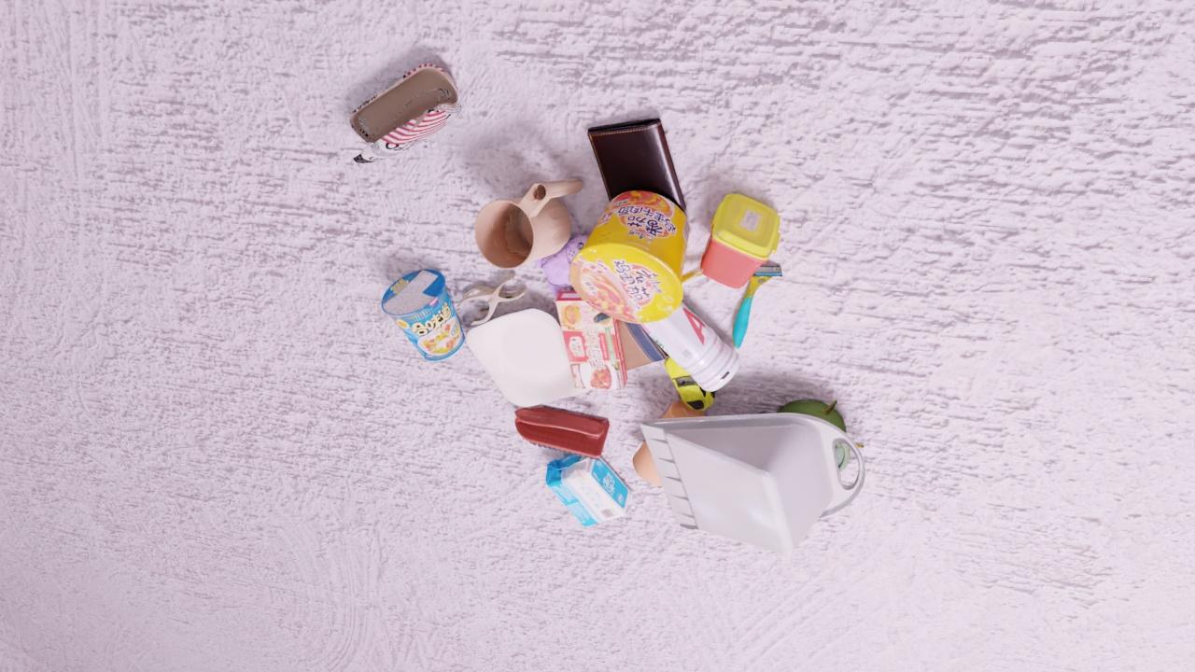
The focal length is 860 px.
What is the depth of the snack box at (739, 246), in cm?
101.4
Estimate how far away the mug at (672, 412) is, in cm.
126.6
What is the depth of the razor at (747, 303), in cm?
110.1
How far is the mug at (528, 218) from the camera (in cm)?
105.2
